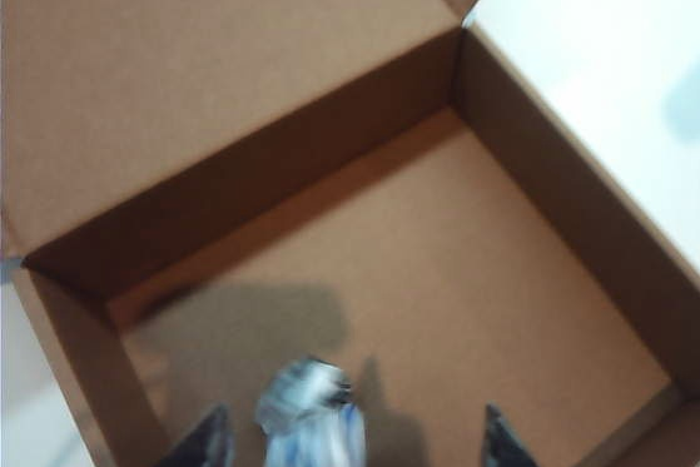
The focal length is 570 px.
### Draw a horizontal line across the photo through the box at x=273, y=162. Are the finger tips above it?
no

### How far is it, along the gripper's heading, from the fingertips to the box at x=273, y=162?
16.6 cm

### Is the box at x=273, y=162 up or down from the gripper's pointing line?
down

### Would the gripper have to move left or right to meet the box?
left

